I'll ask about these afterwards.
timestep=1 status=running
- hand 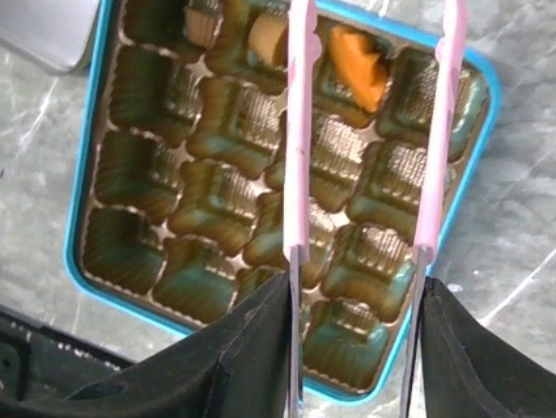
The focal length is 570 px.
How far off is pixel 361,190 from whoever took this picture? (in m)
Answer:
0.299 metres from the camera.
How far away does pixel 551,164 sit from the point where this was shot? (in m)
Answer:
Close to 0.273 metres.
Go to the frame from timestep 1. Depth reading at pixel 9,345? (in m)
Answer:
Roughly 0.428 metres.
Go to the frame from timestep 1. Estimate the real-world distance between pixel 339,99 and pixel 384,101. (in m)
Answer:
Approximately 0.040 metres.
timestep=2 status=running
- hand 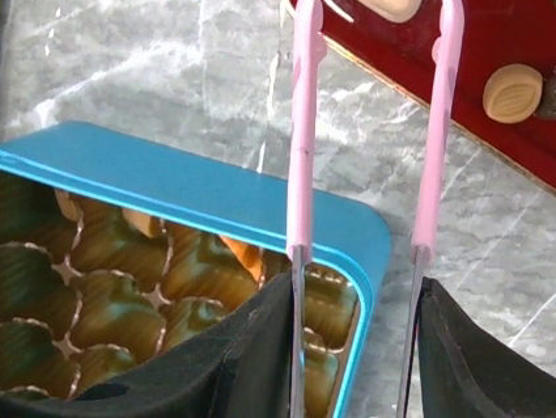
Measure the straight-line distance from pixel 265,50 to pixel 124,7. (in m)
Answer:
Roughly 0.067 metres in a straight line.
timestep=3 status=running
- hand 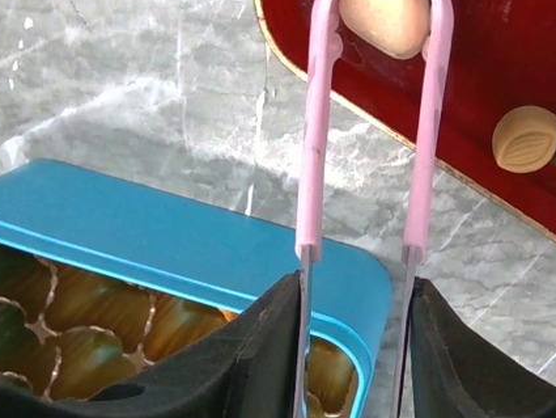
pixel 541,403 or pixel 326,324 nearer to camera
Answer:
It looks like pixel 541,403 is nearer.
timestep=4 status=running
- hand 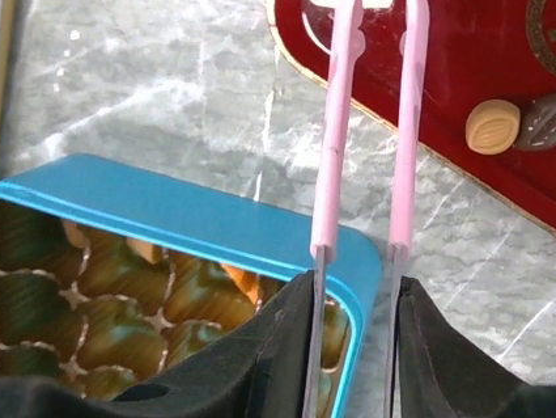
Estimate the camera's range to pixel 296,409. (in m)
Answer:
Depth: 0.108 metres.
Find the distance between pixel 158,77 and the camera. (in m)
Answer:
The depth is 0.288 metres.
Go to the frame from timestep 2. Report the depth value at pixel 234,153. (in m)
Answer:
Estimated at 0.279 metres.
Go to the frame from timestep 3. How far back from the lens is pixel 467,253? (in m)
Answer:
0.231 metres.
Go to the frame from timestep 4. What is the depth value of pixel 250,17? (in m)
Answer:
It's roughly 0.264 metres from the lens.
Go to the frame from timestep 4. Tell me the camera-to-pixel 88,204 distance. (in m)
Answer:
Around 0.265 metres.
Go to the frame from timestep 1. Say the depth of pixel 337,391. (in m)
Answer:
0.290 metres from the camera.
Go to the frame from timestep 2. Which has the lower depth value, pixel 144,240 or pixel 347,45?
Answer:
Pixel 347,45 is closer.
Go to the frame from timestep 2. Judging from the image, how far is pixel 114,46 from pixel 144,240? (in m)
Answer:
Just about 0.091 metres.
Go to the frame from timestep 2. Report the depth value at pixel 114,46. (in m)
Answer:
I'd estimate 0.279 metres.
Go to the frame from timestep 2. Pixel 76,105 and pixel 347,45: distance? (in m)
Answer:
That's roughly 0.143 metres.
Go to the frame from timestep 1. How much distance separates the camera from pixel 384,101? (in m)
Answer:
Pixel 384,101 sits about 0.261 metres away.
